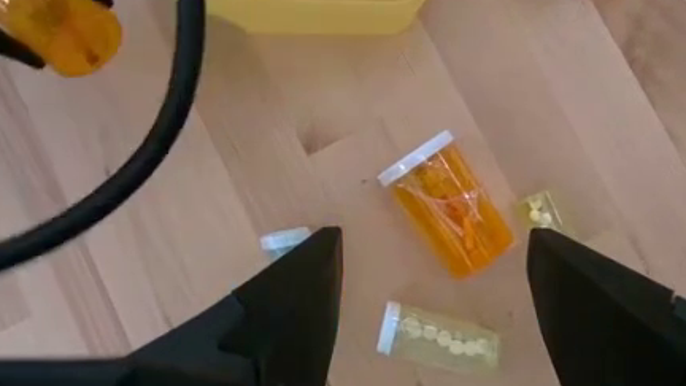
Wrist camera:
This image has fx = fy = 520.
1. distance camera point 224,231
The depth is 30.7 cm.
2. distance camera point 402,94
The depth is 29.3 cm.
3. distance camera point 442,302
The depth is 28.8 cm.
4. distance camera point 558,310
The depth is 8.9 cm.
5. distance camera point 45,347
The depth is 32.2 cm.
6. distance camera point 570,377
The depth is 8.6 cm.
